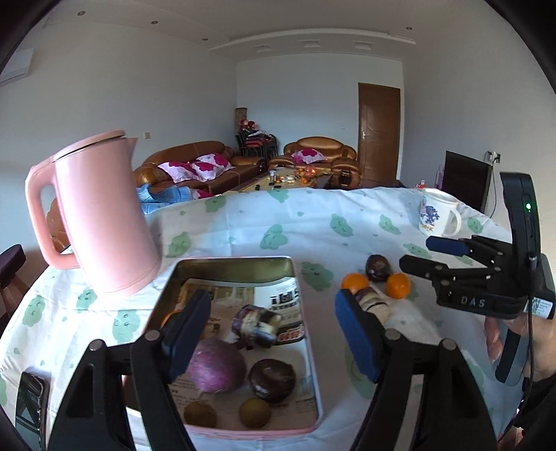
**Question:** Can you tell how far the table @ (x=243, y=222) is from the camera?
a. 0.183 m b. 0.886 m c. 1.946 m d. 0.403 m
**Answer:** d.

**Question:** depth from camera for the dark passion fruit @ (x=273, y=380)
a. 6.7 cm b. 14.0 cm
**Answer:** b.

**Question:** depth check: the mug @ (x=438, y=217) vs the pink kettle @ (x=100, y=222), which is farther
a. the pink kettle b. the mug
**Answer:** b.

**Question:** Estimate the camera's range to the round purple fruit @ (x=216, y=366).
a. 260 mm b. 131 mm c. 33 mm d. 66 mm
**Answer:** b.

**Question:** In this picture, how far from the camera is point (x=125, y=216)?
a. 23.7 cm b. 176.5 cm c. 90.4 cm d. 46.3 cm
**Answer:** a.

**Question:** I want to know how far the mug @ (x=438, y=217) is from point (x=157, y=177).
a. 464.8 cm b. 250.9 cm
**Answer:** b.

